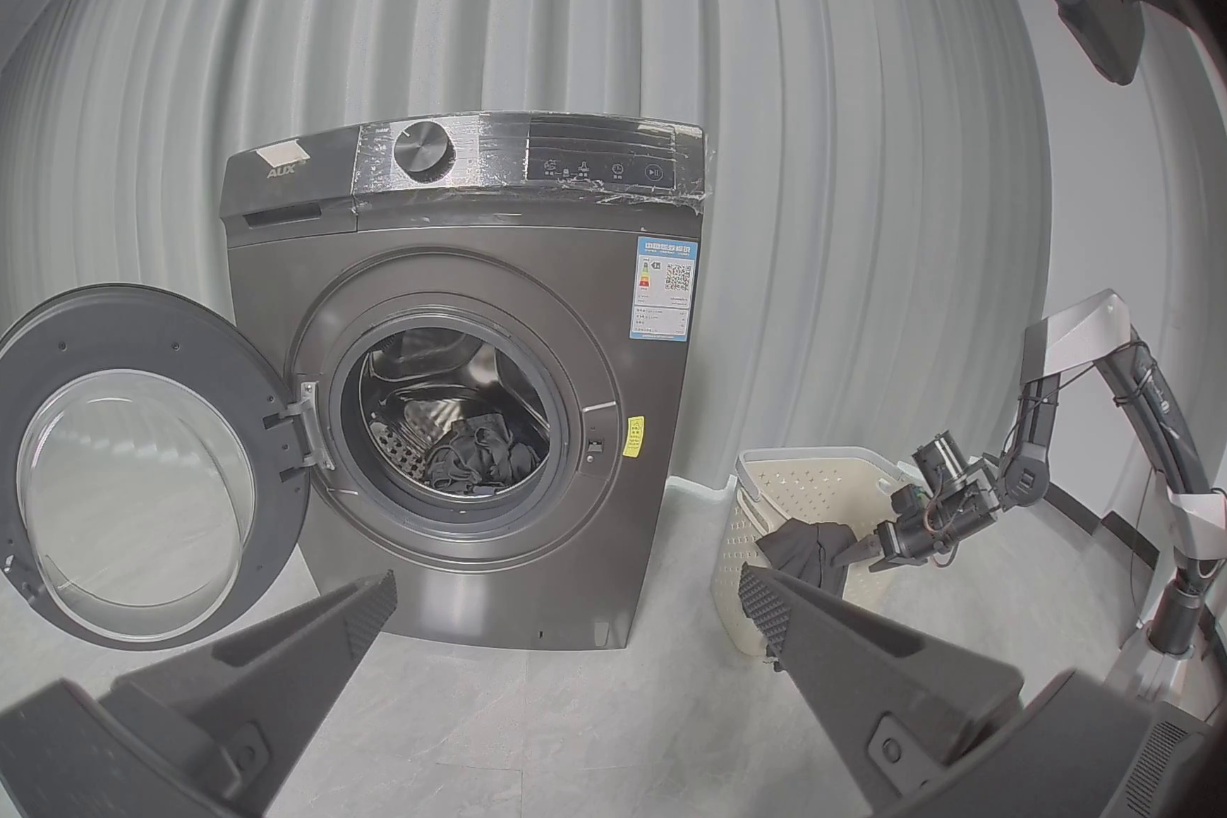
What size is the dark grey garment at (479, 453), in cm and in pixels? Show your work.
Real size ≈ 18.4 cm
Endpoints: (425, 465), (526, 444)
Apparent size = √((526 − 425)² + (465 − 444)²) = 103 px
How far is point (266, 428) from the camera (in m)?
0.38
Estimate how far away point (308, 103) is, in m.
0.69
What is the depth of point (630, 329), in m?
0.40
